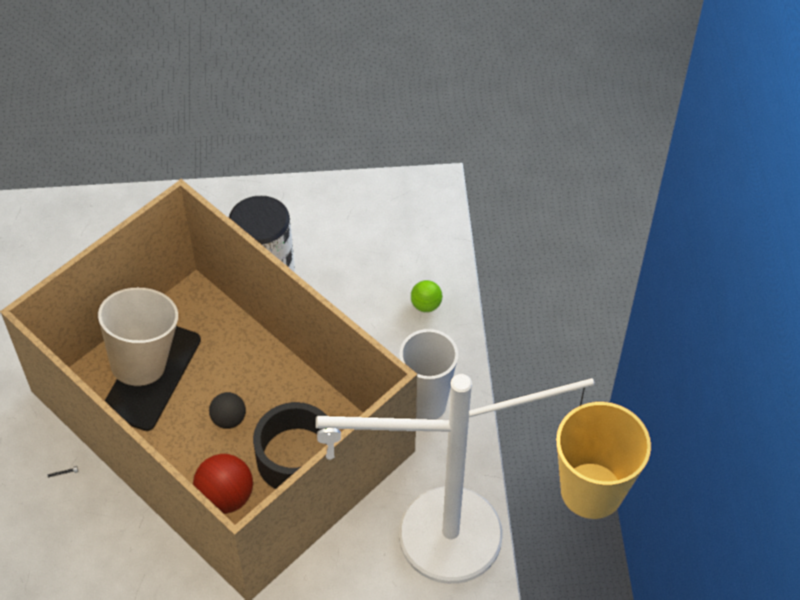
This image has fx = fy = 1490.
Q: How far off is the cup at x=600, y=456 from the point at x=285, y=246? (Unit: metres) Format: JSON
A: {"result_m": 0.49}
Q: I want to know how far the cup at x=600, y=456 is from the camera. (Unit: metres) Format: JSON
A: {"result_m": 1.50}
Q: How far does the point at x=386, y=412 sit from the ball at x=426, y=296? (Unit: metres) Format: JSON
A: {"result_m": 0.26}
Q: Estimate the distance from the camera to the point at x=250, y=154. (Unit: metres) Format: JSON
A: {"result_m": 2.96}
Q: Which is nearest the camera out of the ball at x=426, y=296 and the point at x=517, y=40? Format: JSON
A: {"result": "ball at x=426, y=296"}
Q: Say how far the point at x=286, y=369 is from the point at x=250, y=154. (Unit: metres) Format: JSON
A: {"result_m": 1.26}
Q: How far do you reckon the point at x=517, y=40 is from the point at x=33, y=389? (Unit: metres) Format: JSON
A: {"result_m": 1.69}
Q: How far does the point at x=285, y=246 lie from the point of view of this shot? (Unit: metres) Format: JSON
A: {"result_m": 1.78}
